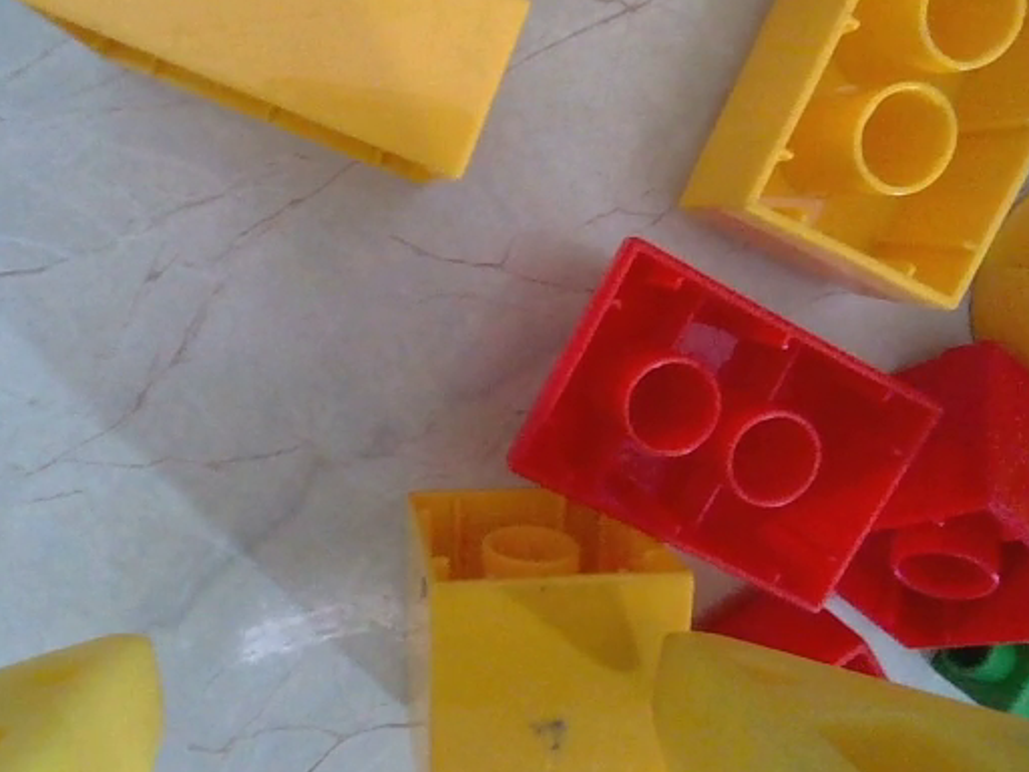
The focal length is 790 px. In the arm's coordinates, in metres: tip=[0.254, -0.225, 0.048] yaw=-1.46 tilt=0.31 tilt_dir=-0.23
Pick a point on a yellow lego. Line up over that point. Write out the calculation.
Yellow lego: pixel (543, 668)
Where the gripper would land: (395, 625)
Offset right in the picture ≈ 0.017 m
Offset up in the picture ≈ -0.001 m
Picture right, in the arm's axes = (cos(yaw), sin(yaw)) = (cos(-1.46), sin(-1.46)) = (0.111, -0.994)
Picture up, in the arm's axes = (-sin(yaw), cos(yaw)) = (0.994, 0.111)
Move = offset right × picture right + offset up × picture up = 0.017 × (0.111, -0.994) + (-0.001) × (0.994, 0.111) = (0.001, -0.017) m
Goal = tip + move = (0.254, -0.225) + (0.001, -0.017) = (0.255, -0.242) m
Distance to move = √(0.001² + (-0.017)²) = 0.017 m
Lined up before the move (within 0.02 m)? 0.017 < 0.02, so yes
